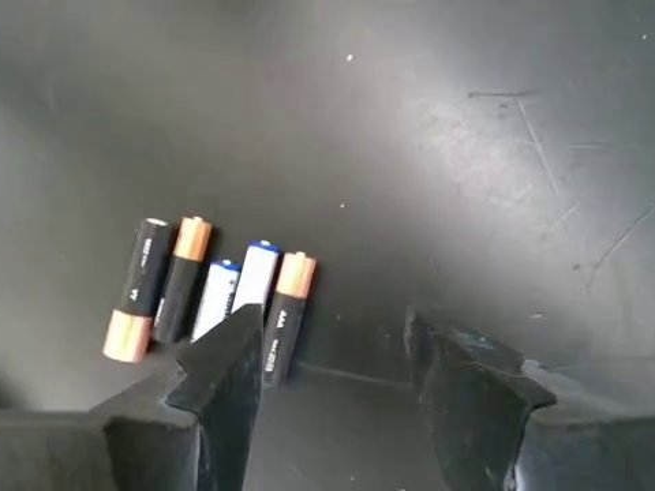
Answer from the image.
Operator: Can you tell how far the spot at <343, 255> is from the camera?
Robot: 14.7 cm.
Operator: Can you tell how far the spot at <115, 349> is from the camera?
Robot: 14.4 cm.
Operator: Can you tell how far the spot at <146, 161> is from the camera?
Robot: 16.3 cm.
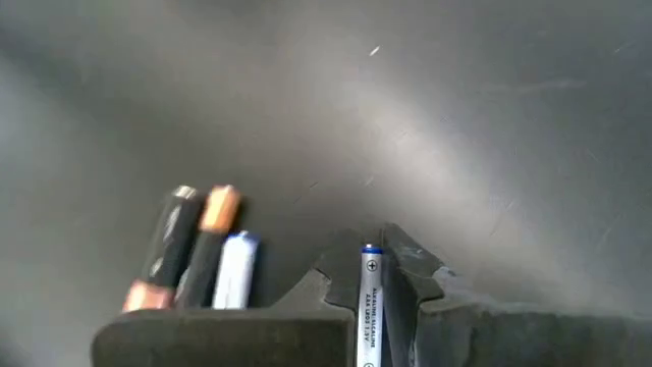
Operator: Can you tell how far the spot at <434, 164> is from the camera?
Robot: 11.1 cm.
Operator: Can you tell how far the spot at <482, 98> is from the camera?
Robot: 11.5 cm.
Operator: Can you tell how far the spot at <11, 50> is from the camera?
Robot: 12.8 cm.
